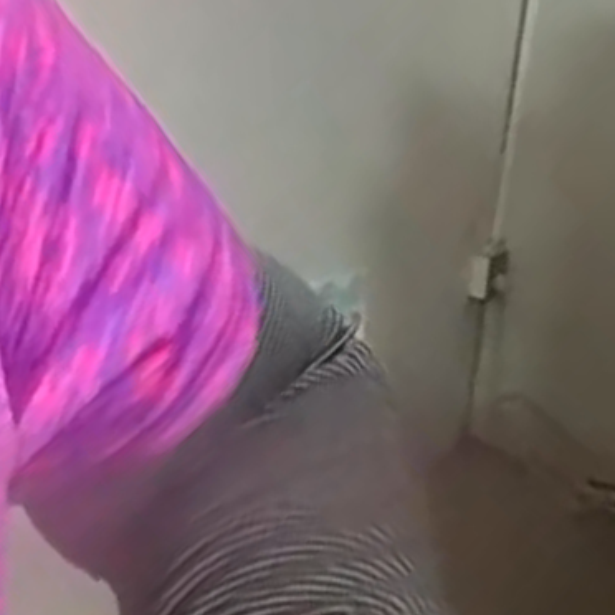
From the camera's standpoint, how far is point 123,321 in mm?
315

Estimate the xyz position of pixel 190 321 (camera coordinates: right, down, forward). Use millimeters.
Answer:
(-30, 4, 326)

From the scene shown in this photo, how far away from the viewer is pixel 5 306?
0.278 metres

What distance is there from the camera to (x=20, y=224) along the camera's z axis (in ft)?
0.925

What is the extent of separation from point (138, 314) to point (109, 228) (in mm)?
24

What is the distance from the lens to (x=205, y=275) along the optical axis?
1.088 ft

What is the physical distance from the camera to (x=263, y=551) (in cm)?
31.4

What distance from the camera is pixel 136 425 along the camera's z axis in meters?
0.328

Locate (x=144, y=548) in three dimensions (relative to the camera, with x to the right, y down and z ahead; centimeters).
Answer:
(-4.5, 6.7, 35.2)

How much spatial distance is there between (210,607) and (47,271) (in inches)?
3.51

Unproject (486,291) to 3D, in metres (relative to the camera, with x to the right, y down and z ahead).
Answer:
(0.352, -0.031, 2.386)

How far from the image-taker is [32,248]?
28.5cm

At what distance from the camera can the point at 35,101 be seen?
28.6cm

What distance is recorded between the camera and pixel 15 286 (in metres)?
0.280

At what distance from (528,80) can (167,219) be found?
1.958 meters
